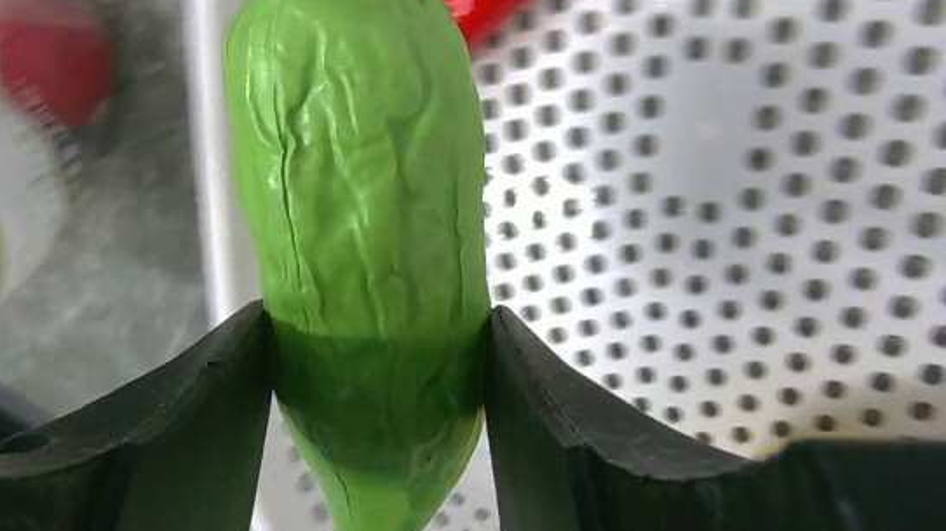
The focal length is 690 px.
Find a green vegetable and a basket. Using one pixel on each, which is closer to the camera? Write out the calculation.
Green vegetable: pixel (356, 107), depth ≈ 10.5 cm
Basket: pixel (715, 105), depth ≈ 19.9 cm
Comparison: 10.5 < 19.9
Closer to the camera: green vegetable
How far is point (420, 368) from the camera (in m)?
0.124
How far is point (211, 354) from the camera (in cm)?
11.0
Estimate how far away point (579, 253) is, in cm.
23.3
